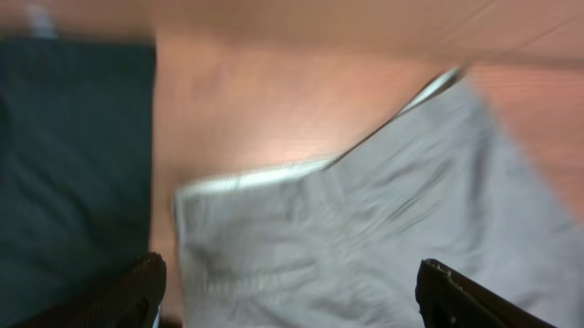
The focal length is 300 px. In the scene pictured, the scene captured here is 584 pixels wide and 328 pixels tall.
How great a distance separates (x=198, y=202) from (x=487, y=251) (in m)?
0.393

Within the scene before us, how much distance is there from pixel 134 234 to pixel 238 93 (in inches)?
8.06

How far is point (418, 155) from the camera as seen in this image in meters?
0.409

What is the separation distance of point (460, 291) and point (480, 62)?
484mm

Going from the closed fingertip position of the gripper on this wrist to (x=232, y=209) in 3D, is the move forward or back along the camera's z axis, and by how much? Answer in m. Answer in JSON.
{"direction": "forward", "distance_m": 0.263}

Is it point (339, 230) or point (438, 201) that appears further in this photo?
point (438, 201)

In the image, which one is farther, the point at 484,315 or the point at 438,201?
the point at 438,201

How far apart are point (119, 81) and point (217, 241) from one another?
21.7 centimetres

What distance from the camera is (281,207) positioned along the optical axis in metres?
0.368

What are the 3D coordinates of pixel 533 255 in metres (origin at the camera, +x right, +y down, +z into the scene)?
(0.342, 0.129, 0.418)

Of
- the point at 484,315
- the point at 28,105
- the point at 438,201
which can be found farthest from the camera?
the point at 438,201

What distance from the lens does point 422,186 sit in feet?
1.323

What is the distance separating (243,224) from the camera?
358 millimetres

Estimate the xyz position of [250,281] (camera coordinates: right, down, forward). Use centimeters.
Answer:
(-5.1, 13.8, 35.0)

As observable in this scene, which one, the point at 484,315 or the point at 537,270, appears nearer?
the point at 484,315

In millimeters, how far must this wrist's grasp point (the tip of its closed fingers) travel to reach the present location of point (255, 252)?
274

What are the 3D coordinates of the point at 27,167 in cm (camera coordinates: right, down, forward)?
(-27.0, 0.2, 29.8)

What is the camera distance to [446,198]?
407 millimetres

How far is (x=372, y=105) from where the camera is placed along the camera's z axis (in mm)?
407

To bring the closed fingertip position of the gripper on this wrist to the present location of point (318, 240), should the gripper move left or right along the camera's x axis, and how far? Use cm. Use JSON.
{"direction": "right", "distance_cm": 3.3}

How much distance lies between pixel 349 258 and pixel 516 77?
383mm

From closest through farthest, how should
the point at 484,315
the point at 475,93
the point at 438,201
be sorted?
the point at 484,315
the point at 438,201
the point at 475,93

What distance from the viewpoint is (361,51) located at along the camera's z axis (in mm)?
415

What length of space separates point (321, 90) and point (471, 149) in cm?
23.3

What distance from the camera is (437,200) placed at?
40.4cm

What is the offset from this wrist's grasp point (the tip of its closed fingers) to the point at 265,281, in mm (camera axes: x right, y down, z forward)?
(-33, 105, 258)

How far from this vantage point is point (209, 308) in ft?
1.112
